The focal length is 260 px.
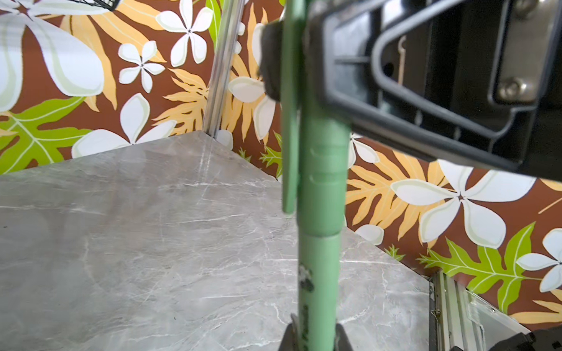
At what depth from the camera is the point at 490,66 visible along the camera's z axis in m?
0.073

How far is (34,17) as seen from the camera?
40.2cm

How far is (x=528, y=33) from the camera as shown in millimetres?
68

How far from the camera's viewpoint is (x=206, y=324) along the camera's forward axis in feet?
1.133

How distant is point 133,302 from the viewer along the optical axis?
34.4cm

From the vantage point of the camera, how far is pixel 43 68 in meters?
0.435

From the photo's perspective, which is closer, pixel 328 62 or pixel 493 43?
pixel 328 62

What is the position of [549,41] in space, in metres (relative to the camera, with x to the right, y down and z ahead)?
(0.075, -0.035, 0.065)

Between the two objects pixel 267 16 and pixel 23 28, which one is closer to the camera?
pixel 23 28

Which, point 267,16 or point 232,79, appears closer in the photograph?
point 267,16

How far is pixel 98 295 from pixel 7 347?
0.078 meters

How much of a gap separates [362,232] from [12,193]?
666 mm

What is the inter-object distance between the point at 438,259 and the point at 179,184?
24.44 inches

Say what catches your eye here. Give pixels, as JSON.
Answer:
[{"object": "green pen cap", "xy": [323, 145]}]

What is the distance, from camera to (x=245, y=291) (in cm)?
40.0

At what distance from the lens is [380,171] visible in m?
0.598

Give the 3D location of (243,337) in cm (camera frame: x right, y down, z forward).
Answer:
(-4.8, 20.5, 34.3)

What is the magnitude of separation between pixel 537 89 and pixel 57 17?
1.815ft
